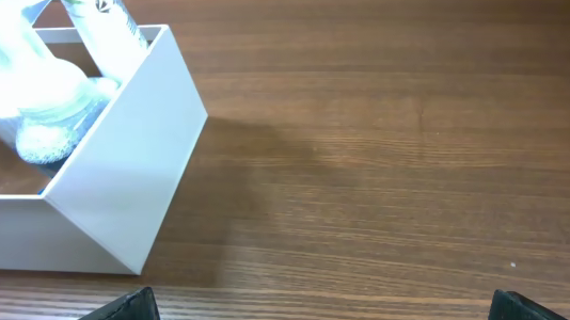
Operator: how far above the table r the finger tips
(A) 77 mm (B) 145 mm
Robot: (B) 145 mm
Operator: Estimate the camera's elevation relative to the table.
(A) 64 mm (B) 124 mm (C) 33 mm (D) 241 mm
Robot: (D) 241 mm
